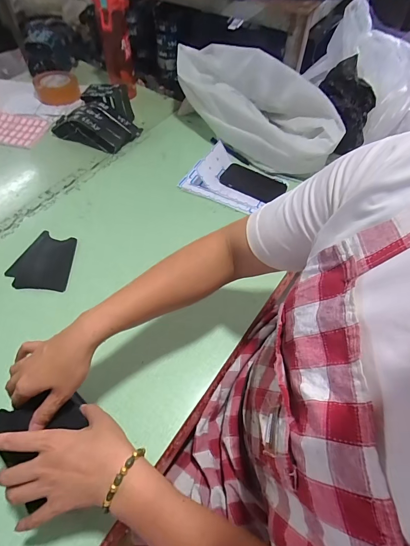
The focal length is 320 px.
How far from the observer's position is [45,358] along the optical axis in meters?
0.356

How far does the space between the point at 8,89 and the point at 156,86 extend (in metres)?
0.430

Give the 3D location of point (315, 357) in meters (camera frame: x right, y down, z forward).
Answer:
(0.090, 0.069, 0.260)

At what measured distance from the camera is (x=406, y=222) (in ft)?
0.757

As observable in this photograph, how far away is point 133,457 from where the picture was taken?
30.5 cm

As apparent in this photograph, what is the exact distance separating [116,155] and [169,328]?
498 millimetres

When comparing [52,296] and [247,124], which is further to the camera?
[247,124]

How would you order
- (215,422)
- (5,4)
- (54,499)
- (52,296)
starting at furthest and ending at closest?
(5,4)
(52,296)
(215,422)
(54,499)

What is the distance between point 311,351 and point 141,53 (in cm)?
109.0

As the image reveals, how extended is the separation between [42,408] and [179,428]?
0.190m

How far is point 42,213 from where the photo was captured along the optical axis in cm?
68.6

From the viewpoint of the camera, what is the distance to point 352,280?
0.243 metres

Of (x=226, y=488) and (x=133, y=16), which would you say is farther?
(x=133, y=16)

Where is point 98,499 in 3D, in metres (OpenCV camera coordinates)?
(-0.099, 0.210, 0.295)

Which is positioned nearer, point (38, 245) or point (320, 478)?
point (320, 478)

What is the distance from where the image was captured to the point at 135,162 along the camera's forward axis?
81.1 cm

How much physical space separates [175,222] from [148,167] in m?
0.215

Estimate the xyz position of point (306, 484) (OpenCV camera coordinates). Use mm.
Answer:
(75, 157, 237)

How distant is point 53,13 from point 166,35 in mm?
1274

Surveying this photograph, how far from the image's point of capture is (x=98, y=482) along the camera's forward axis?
297mm

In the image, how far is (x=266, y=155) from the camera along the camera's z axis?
0.739 metres

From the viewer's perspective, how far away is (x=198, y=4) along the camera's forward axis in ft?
2.327

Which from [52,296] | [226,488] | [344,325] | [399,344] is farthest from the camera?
[52,296]
